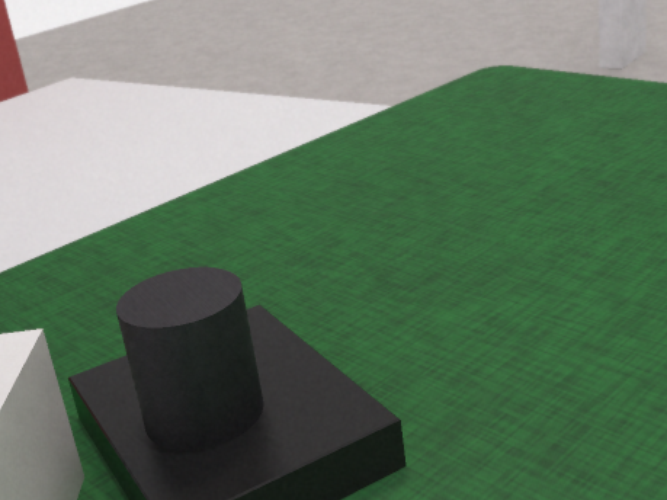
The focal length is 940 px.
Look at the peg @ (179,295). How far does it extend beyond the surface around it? 0.037 m
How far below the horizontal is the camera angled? 25 degrees
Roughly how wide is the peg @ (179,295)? 0.032 m
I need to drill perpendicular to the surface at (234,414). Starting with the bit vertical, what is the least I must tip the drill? 90 degrees
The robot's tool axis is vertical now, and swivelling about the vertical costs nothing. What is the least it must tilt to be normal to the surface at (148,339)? 90 degrees
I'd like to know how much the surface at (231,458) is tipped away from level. 0 degrees
